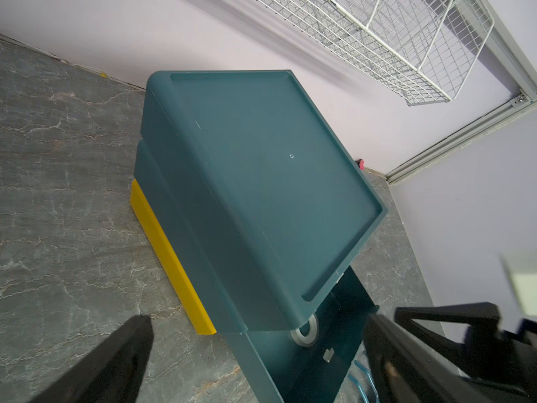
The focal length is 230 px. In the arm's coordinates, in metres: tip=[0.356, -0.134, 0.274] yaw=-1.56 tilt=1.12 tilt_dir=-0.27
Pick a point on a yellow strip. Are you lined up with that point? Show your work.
Yellow strip: pixel (162, 248)
Spot straight below the gripper: (152, 344)
Offset right in the picture ≈ -0.019 m (as if seen from straight overhead; perspective puts the point's pixel right of the landing spot)
Offset up in the picture ≈ 0.096 m
Picture right, in the arm's axes = (cos(yaw), sin(yaw)) = (cos(-1.56), sin(-1.56)) = (0.011, -1.000)
Picture up, in the arm's axes = (-sin(yaw), cos(yaw)) = (1.000, 0.011)
Move = offset right × picture right + offset up × picture up = -0.019 × (0.011, -1.000) + 0.096 × (1.000, 0.011) = (0.096, 0.020) m
Goal = tip + move = (0.356, -0.134) + (0.096, 0.020) = (0.452, -0.114) m
Length of the move = √(0.096² + 0.020²) = 0.098 m
Lined up (within 0.02 m)? 0.098 ≥ 0.02, so no
